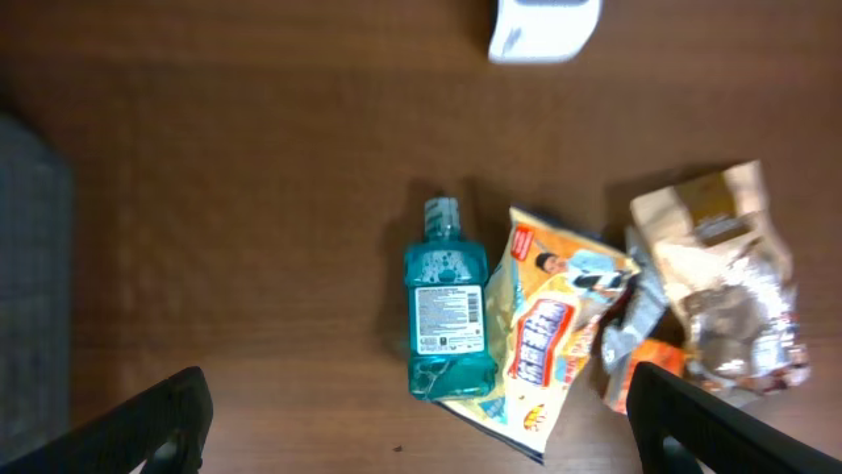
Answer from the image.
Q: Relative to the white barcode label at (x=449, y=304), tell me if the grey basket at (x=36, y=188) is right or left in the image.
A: left
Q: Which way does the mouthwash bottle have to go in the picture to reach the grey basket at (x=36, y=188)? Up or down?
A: up
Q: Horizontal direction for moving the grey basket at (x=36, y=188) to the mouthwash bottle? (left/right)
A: right
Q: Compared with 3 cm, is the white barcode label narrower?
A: No
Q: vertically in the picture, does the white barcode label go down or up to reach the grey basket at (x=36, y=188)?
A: up
